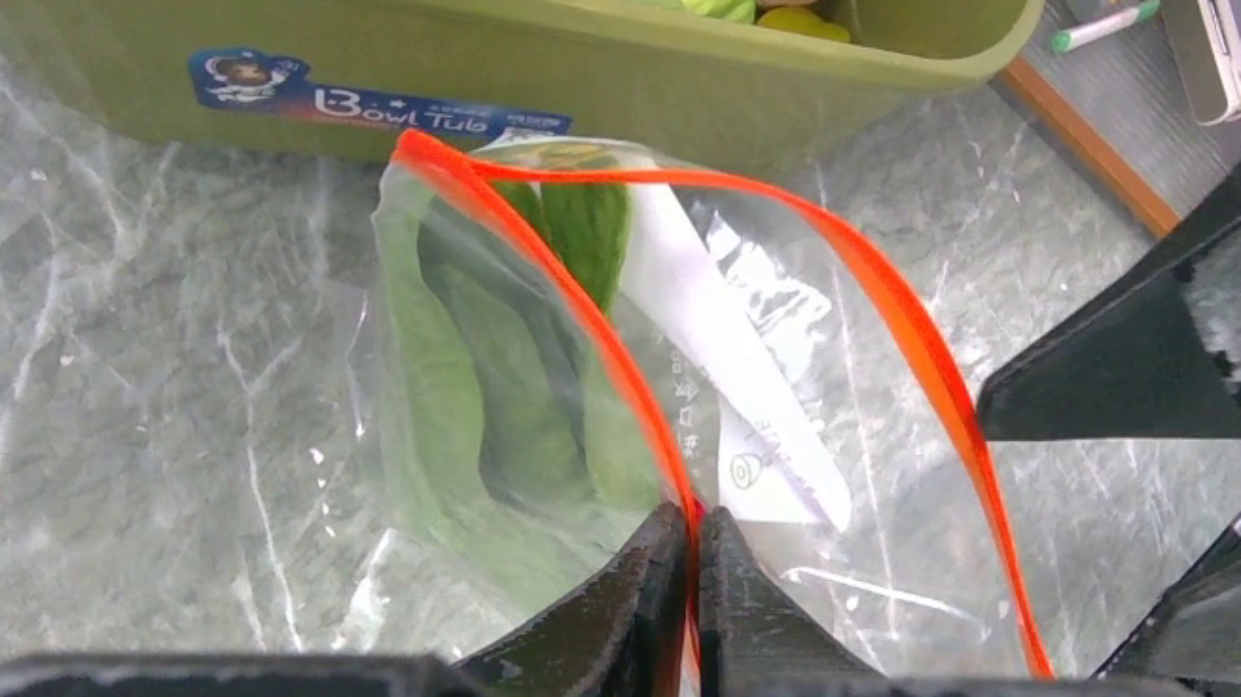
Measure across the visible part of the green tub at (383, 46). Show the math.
Actual size ≈ 32.6 cm
Opposite edges: (19, 69), (999, 69)
Size in pixels = 999 − 19 = 980 px
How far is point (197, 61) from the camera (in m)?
0.243
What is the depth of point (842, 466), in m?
0.439
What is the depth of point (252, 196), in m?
0.329
